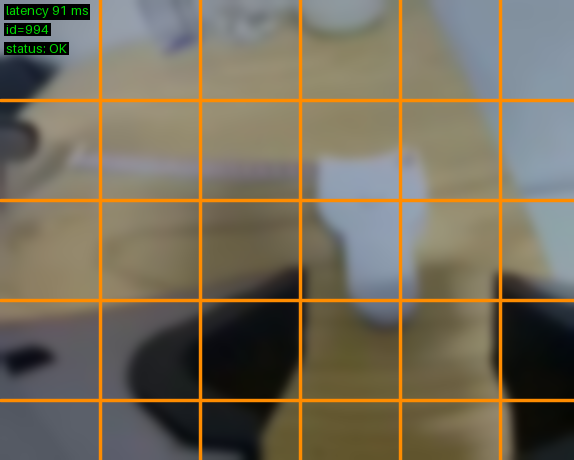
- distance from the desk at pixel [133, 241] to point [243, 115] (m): 0.121
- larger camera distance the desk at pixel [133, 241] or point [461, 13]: point [461, 13]
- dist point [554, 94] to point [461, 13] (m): 0.245
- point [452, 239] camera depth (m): 0.143
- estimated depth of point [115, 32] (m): 0.445
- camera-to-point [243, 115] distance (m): 0.248
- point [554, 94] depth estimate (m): 0.362
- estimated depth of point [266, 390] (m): 0.091
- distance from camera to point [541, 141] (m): 0.452
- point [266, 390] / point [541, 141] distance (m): 0.637
